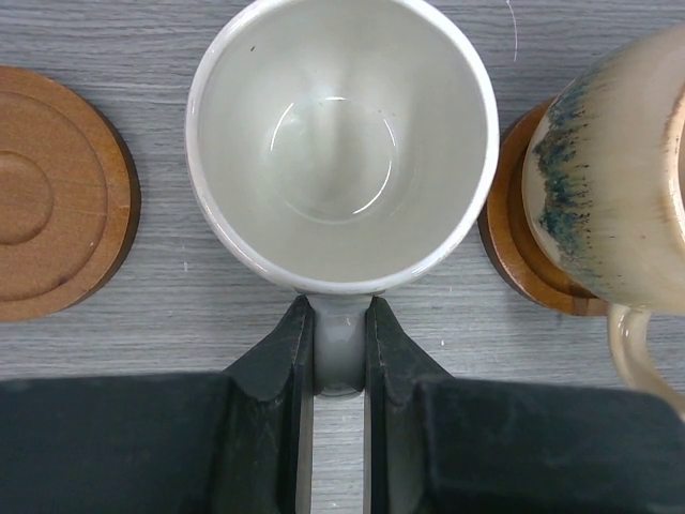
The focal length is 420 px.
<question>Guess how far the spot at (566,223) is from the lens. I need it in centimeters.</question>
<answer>14.2 centimeters.</answer>
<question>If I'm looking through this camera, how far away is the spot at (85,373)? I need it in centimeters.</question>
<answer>19.6 centimeters.</answer>
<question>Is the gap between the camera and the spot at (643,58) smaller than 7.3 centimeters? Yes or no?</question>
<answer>No.</answer>
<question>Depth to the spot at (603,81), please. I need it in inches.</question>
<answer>5.2 inches.</answer>
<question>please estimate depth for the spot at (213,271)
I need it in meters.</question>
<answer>0.197 meters.</answer>
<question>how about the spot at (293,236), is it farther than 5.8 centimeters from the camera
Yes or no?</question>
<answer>Yes.</answer>
